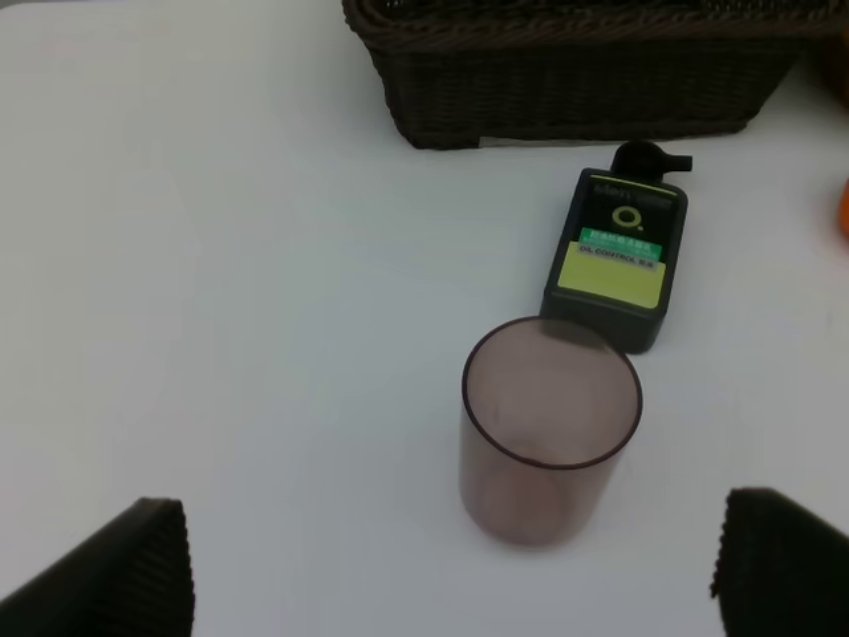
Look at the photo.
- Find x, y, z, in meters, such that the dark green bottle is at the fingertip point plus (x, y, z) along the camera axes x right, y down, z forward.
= (0.097, -0.067, 0.310)
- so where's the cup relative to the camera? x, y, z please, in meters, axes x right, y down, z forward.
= (0.055, 0.049, 0.380)
